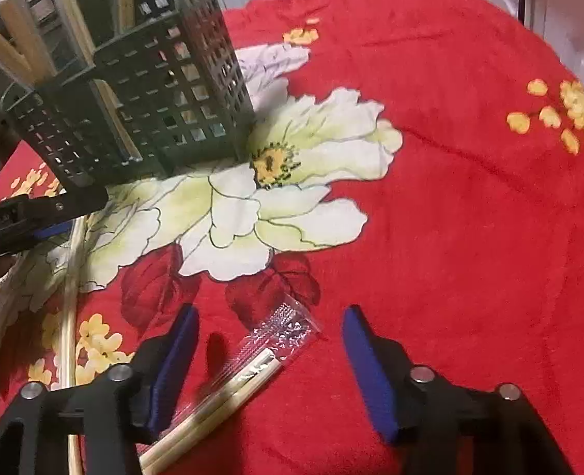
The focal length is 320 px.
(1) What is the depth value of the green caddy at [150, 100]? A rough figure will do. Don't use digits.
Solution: seventeen centimetres
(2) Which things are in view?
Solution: A dark green perforated basket, pale chopstick-like sticks, a clear wrapper, a red floral cloth, and dark gripper parts.
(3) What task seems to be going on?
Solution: The gripper seems to be picking up or placing chopstick-like sticks near a basket that holds more of them.
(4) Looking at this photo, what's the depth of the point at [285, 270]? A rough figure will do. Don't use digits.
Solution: fifteen centimetres
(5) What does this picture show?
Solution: A gripper's dark fingers reach over a red floral cloth where pale sticks, one pair in a clear wrapper, lie near a dark green perforated basket.
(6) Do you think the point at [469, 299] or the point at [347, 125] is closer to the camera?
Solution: the point at [469, 299]
